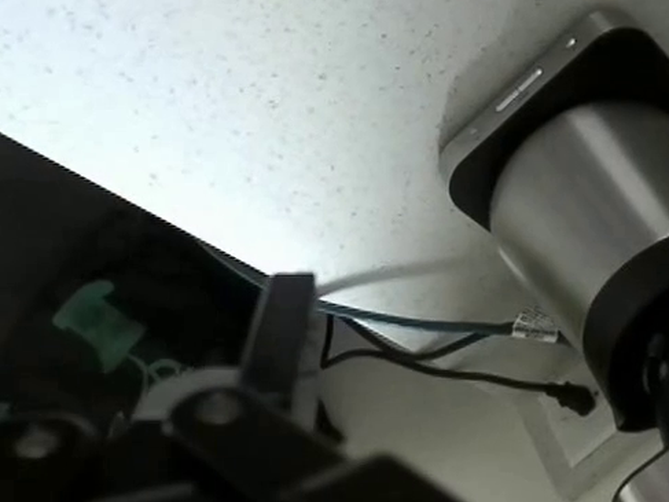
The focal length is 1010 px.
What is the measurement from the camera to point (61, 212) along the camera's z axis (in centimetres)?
110.5

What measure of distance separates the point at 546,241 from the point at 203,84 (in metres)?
0.236

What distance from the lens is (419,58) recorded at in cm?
65.1

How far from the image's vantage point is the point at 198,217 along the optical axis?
69.2cm

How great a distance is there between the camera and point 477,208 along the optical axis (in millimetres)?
688

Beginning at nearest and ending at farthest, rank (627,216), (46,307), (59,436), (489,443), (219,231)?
(59,436), (627,216), (219,231), (489,443), (46,307)

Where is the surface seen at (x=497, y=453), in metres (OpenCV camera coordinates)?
(0.148, 0.181, 0.907)

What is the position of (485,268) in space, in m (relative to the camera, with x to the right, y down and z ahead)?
(0.119, 0.014, 0.784)

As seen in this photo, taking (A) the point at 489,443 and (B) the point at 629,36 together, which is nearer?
(B) the point at 629,36

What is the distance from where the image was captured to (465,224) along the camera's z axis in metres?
0.751

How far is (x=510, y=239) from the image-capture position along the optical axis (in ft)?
2.189

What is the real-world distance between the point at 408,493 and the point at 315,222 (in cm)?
62.4

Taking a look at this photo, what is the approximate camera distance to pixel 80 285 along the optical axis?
3.668 ft

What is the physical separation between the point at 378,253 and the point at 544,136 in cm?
16.1

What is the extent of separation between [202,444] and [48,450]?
0.052 feet

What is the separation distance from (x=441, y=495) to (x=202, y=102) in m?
0.563

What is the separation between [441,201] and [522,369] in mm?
190

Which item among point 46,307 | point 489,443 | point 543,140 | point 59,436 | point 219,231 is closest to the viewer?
point 59,436

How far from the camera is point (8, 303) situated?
3.824ft

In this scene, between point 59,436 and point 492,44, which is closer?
point 59,436

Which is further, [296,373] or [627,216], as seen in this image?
[627,216]

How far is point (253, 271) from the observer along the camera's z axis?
2.455ft

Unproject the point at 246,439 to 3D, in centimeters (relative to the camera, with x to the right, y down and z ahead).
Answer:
(-1.0, 2.1, 11.3)
